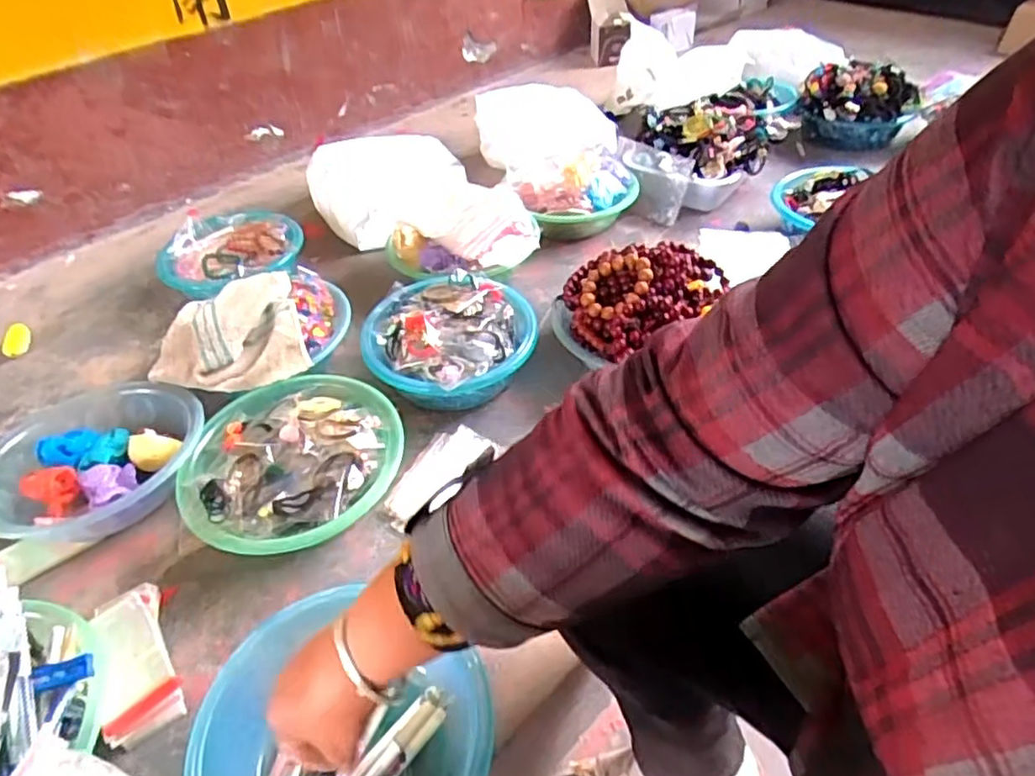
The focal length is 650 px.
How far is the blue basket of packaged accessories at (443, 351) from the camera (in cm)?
85.9
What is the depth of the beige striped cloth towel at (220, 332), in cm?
84.6
